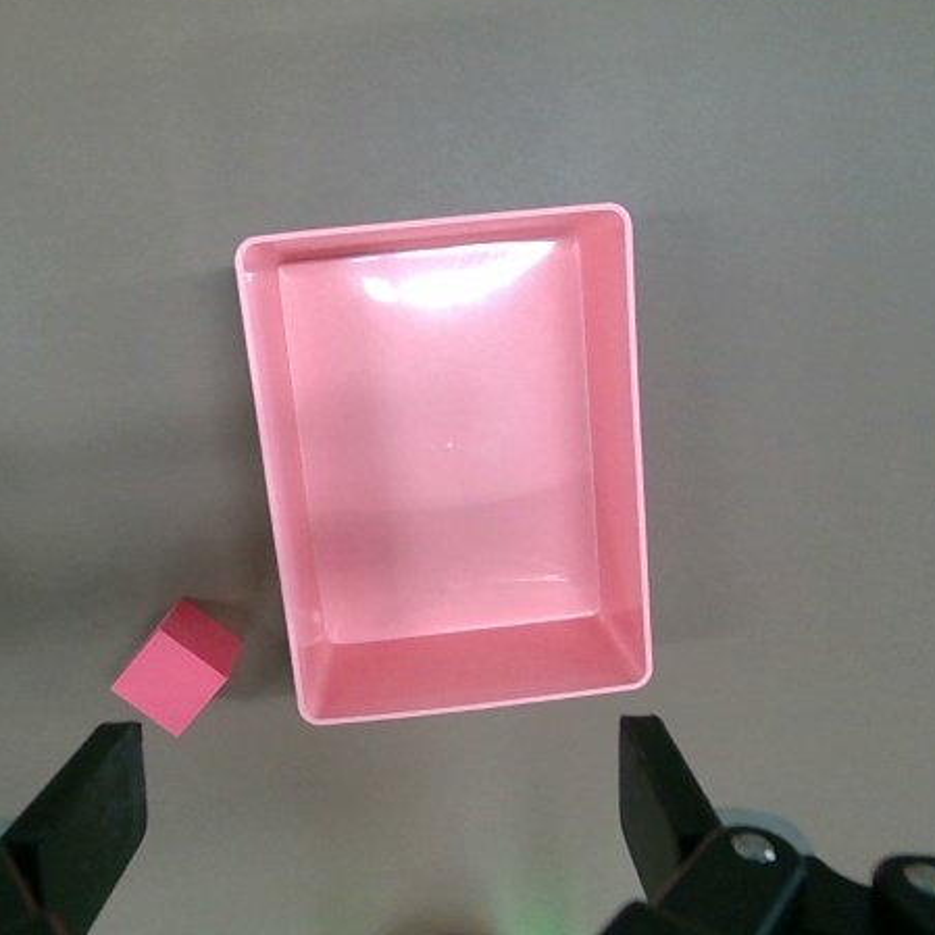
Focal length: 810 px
Looking down the gripper's axis, the fingertips are behind the pink plastic bin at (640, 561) by thirty-seven centimetres.
With the gripper as reference, the pink plastic bin sits to the right.
